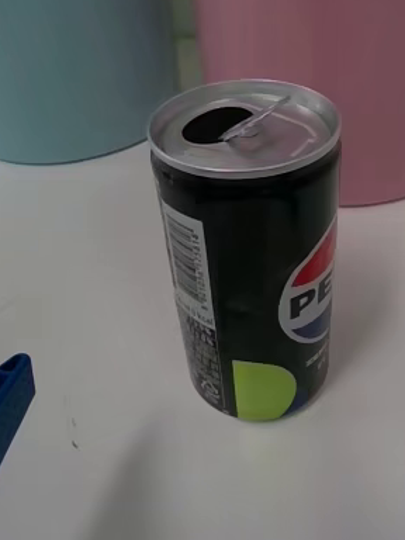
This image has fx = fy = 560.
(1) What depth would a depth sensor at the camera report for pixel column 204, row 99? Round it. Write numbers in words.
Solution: Sixteen centimetres
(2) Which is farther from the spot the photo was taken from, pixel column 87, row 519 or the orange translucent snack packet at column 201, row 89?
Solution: Not in this picture
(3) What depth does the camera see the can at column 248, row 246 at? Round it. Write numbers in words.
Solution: Fourteen centimetres
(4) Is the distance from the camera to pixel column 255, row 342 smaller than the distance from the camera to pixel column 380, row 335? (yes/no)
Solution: Yes
